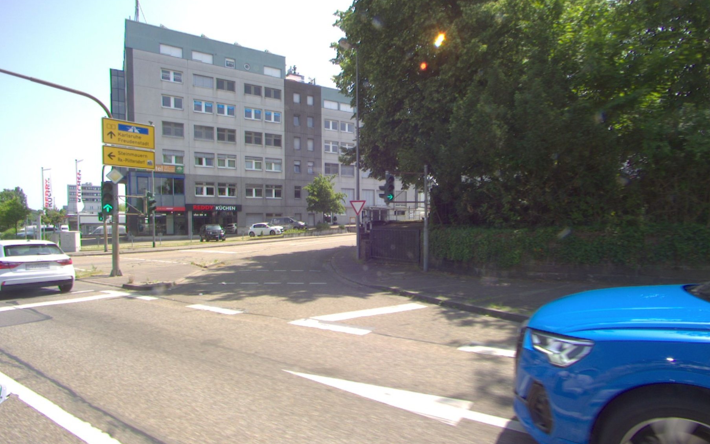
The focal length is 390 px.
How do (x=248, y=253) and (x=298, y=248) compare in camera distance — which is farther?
(x=298, y=248)

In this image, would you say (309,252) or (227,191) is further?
(227,191)

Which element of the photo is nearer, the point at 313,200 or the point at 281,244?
the point at 281,244

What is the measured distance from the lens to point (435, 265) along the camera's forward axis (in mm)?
13563

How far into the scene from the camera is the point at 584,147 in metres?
8.89

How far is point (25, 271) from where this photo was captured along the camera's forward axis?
919 cm

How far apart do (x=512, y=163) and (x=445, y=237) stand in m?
3.51

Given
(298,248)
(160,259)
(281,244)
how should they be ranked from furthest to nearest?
(281,244) → (298,248) → (160,259)

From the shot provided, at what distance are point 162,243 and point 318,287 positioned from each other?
104 feet

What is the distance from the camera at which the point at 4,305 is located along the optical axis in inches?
326

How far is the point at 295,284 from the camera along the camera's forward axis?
1167 centimetres

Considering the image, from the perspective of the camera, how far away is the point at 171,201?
44385mm

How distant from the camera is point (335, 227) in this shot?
49.1 metres

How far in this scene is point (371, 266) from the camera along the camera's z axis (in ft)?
52.4

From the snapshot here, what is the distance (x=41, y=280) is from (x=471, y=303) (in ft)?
33.2

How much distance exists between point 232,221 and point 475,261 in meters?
41.3

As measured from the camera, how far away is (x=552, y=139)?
9038mm

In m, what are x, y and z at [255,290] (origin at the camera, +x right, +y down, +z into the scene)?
(-2.74, 1.79, 10.55)

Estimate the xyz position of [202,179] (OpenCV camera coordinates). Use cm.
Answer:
(-1819, -481, 4614)

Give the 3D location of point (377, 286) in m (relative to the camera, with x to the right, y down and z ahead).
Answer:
(0.62, 1.69, 10.57)

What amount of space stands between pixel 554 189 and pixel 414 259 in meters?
6.11

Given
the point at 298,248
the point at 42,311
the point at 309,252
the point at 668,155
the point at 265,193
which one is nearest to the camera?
the point at 42,311

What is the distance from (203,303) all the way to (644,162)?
10870 millimetres
